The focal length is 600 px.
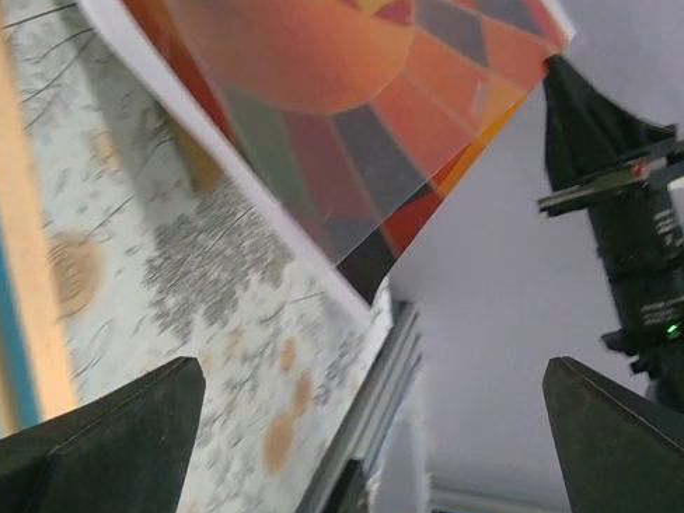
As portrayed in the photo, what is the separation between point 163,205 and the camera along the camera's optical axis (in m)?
0.269

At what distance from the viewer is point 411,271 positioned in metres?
0.659

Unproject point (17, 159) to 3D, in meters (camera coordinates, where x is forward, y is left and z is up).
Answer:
(0.182, 0.094, 0.028)

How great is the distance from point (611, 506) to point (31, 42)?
0.212 m

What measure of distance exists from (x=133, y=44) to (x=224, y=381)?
171mm

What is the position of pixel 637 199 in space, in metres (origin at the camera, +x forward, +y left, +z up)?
(0.384, -0.194, 0.037)

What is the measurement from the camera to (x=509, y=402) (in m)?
0.702

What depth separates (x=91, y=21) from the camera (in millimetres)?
222

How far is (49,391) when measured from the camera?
0.198 m

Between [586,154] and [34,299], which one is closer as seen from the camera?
[34,299]

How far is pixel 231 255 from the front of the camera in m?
0.321

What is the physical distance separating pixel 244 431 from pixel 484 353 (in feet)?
1.324

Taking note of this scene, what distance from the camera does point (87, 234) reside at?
230mm

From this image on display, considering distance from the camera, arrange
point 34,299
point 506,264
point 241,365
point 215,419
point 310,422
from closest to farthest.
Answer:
point 34,299 → point 215,419 → point 241,365 → point 310,422 → point 506,264

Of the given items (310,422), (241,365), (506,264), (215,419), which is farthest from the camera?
(506,264)

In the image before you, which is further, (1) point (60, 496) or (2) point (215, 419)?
(2) point (215, 419)

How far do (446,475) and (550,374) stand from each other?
72.1 cm

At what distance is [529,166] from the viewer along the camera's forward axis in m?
0.558

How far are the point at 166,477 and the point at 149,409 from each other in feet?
0.060

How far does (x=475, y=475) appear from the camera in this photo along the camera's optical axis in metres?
0.782

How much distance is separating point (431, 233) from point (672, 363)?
0.302 metres

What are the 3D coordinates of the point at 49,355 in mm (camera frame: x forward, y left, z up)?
(197, 93, -32)

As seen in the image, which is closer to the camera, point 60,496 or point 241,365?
point 60,496
